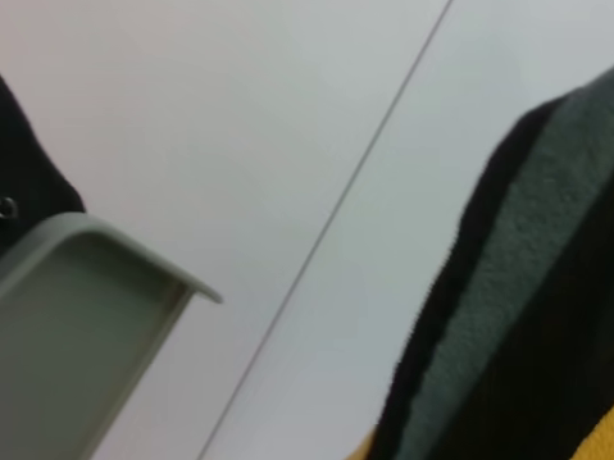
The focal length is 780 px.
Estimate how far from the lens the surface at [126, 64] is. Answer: 19.2 in
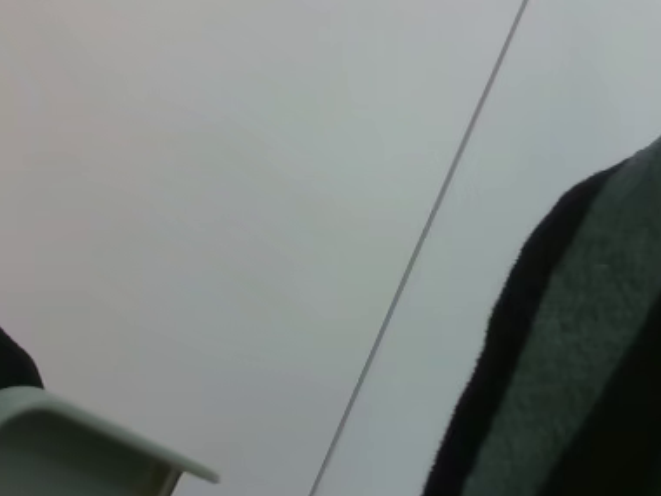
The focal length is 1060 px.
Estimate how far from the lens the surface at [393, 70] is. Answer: 24.7 in
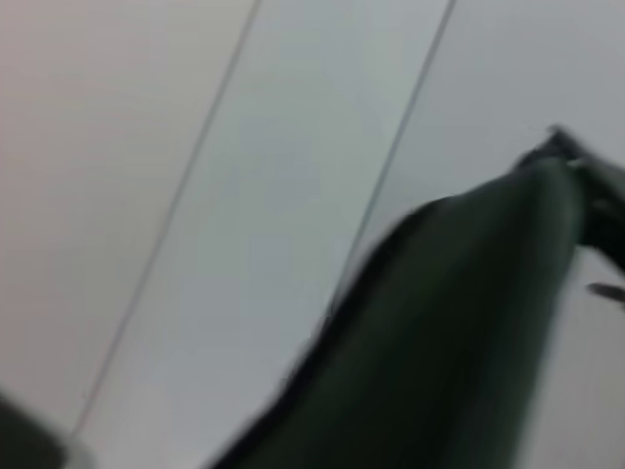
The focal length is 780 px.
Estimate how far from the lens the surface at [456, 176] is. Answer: 36.2 in
